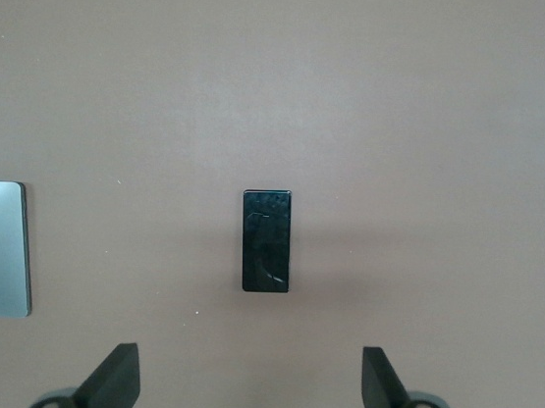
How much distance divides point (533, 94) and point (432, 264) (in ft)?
0.965

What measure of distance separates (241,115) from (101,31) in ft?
0.764

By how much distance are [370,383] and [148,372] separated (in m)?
0.571

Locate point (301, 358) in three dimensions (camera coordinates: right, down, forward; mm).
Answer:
(48, 250, 603)

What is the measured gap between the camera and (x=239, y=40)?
1.830ft

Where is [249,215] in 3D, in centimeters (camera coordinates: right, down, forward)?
(-3.4, 1.8, 58.0)

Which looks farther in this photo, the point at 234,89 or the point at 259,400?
the point at 259,400

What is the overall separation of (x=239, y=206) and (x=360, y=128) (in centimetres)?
21.6

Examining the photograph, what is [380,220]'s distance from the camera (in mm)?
581

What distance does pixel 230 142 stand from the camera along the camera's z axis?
0.572 metres

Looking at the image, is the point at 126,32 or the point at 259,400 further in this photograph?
the point at 259,400

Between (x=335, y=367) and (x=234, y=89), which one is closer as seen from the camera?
(x=234, y=89)

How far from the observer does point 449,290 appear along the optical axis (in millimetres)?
590

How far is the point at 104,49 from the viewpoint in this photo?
561mm

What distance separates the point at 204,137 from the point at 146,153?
9.0 cm

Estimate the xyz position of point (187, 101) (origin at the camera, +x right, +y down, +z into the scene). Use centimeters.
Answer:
(-12.6, -15.1, 56.7)

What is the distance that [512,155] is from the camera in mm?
569

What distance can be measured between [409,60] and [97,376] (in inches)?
22.53

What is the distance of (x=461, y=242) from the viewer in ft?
1.911

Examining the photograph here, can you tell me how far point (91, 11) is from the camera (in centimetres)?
55.6

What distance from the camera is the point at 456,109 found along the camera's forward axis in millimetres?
563
